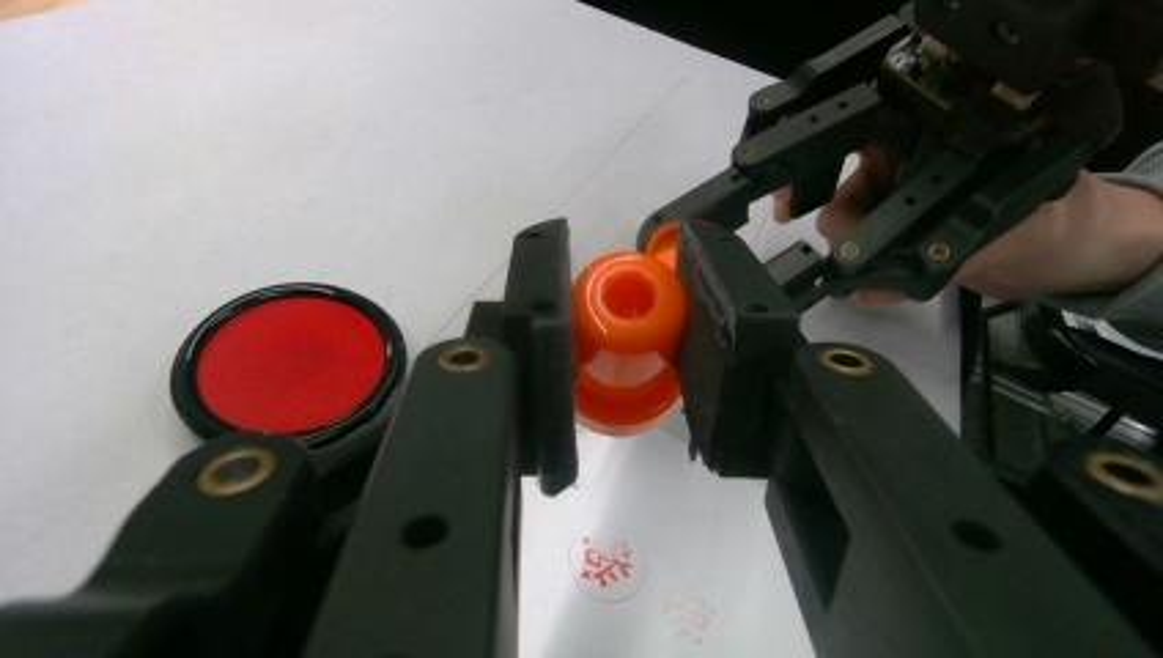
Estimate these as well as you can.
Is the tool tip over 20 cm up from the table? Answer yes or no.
No.
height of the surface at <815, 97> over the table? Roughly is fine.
Approximately 10 cm.
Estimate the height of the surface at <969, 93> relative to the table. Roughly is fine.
Approximately 12 cm.
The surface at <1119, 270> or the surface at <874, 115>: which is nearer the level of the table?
The surface at <1119, 270>.
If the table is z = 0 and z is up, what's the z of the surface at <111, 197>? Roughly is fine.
Approximately 0 cm.
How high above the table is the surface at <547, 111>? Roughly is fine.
Approximately 0 cm.
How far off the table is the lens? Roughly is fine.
Approximately 17 cm.
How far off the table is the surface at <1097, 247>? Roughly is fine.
Approximately 8 cm.
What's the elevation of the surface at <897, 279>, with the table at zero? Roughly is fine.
Approximately 8 cm.
